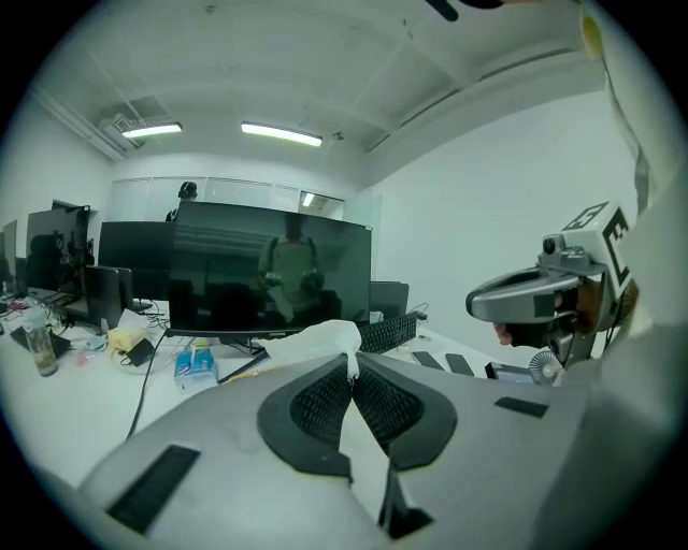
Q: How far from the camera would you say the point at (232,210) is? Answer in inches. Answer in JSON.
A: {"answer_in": 14.6}
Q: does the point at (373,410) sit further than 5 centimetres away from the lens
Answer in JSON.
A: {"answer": true}
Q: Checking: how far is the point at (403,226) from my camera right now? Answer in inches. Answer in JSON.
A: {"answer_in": 78.7}
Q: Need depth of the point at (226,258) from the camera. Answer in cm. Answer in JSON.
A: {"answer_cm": 36.8}
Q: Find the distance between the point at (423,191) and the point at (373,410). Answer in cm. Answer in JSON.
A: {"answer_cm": 216.3}
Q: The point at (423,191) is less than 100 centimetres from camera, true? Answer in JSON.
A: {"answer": false}
